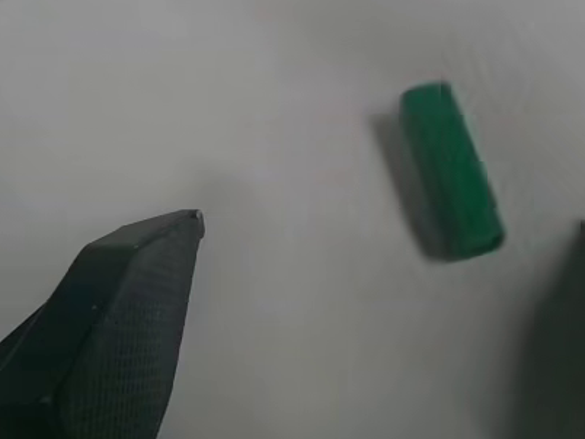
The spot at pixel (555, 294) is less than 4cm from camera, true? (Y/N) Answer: N
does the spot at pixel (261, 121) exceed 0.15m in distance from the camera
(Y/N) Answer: N
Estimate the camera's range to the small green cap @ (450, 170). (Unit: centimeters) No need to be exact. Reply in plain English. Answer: The depth of the small green cap @ (450, 170) is 9cm.
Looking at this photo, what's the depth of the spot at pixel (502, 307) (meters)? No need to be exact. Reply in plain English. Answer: The spot at pixel (502, 307) has a depth from the camera of 0.09m.
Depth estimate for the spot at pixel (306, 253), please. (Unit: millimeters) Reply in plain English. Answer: Seen from the camera, the spot at pixel (306, 253) lies at a depth of 98mm.
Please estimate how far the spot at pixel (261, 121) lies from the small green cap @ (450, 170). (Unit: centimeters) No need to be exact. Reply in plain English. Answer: Measured in 3D, the distance from the spot at pixel (261, 121) to the small green cap @ (450, 170) is 4cm.
